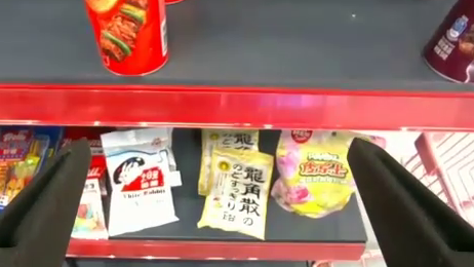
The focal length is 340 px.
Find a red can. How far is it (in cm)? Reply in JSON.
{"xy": [125, 0], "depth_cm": 25.0}
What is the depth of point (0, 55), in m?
0.34
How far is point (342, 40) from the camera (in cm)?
35.0
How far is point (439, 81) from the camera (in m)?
0.31
